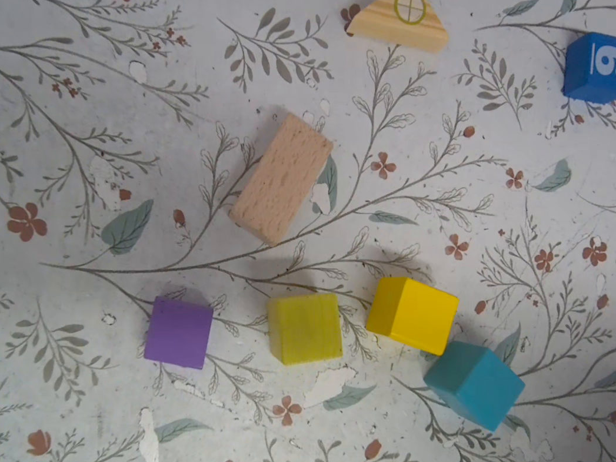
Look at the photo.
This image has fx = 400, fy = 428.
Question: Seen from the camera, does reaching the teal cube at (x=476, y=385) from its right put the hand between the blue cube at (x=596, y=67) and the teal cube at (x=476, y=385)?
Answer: Yes

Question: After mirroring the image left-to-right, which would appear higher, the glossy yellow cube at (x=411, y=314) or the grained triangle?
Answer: The grained triangle

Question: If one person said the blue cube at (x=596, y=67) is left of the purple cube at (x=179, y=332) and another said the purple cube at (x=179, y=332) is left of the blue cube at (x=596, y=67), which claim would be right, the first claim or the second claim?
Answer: The second claim

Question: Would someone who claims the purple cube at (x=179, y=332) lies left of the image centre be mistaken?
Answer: No

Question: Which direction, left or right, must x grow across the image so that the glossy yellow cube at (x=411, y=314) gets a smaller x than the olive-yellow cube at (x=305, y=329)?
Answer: Left

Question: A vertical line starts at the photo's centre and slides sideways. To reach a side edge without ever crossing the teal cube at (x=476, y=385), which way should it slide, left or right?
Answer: Left

